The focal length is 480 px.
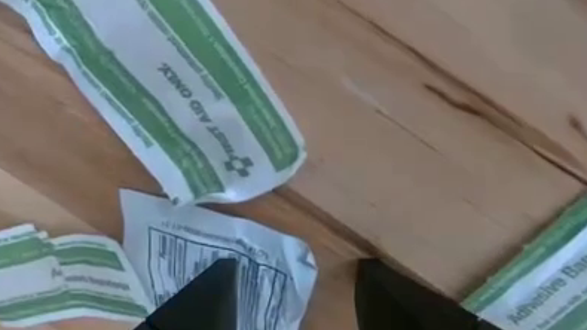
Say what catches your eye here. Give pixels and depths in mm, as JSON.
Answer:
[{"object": "crumpled squarish white paper packet", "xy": [271, 275], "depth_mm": 109}]

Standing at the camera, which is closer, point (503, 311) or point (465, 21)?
point (465, 21)

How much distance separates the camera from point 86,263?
0.390 feet

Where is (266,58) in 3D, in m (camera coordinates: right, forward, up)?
(-0.005, 0.084, 0.018)

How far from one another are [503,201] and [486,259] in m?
0.014

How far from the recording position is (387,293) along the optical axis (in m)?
0.086

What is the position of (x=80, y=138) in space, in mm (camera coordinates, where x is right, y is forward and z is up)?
(-46, 101, 6)

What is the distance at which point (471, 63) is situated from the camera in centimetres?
7.8

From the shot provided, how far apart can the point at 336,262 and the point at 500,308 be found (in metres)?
0.035

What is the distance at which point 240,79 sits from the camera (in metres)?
0.087

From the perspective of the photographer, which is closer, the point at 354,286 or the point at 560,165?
the point at 560,165

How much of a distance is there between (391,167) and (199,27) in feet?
0.138

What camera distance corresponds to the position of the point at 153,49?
0.087 metres

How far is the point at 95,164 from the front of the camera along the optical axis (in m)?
0.104

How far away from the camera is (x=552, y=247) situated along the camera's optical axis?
92 mm

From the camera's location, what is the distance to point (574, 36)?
0.074 m
